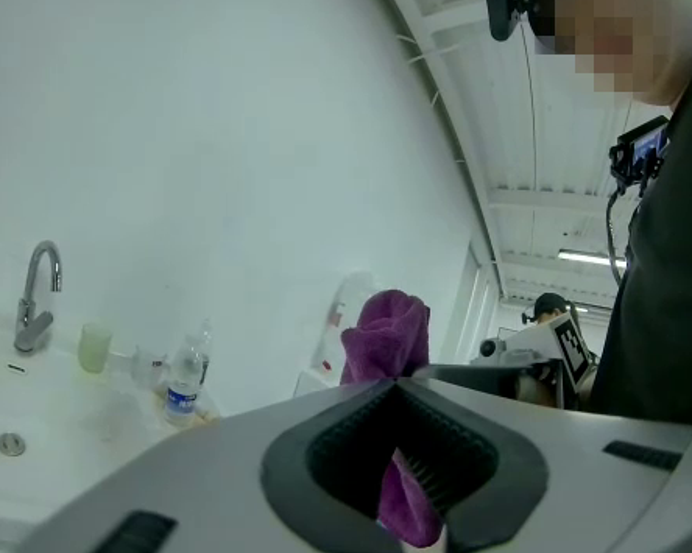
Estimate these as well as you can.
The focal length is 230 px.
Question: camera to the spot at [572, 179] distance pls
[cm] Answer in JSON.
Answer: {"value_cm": 151.6}

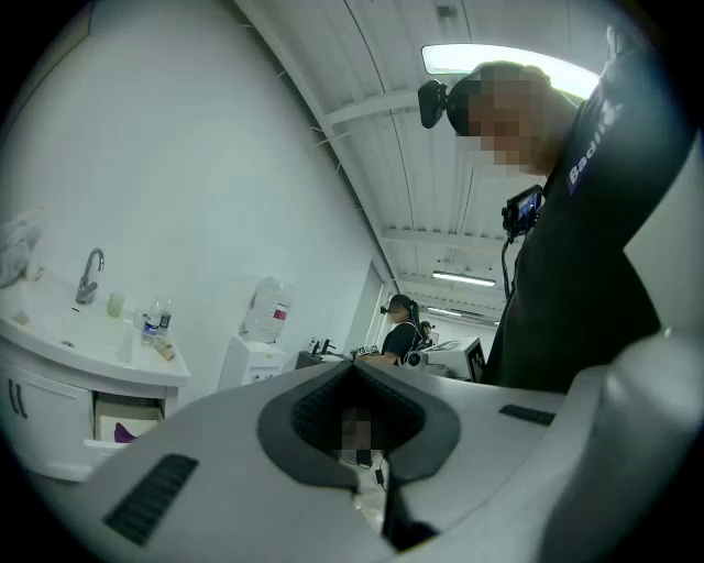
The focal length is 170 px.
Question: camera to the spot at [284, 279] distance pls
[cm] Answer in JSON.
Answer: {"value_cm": 135.9}

